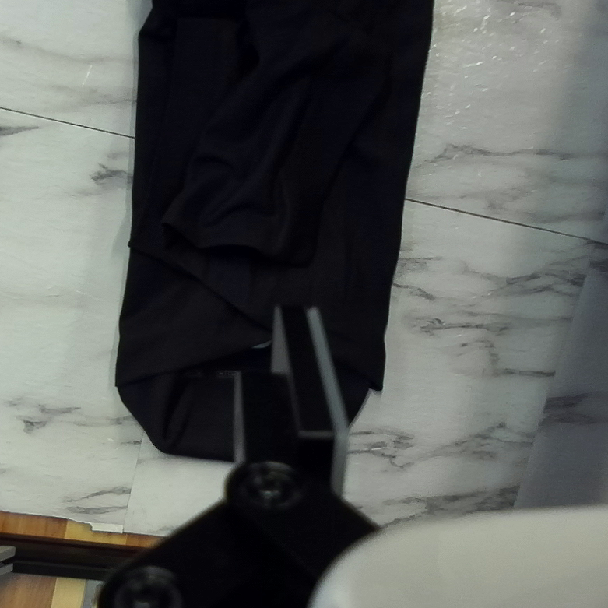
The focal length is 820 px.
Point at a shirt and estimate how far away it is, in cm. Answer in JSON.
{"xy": [283, 134], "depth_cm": 51.0}
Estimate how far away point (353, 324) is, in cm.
57.1
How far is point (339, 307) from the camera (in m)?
0.561
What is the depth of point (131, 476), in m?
0.589
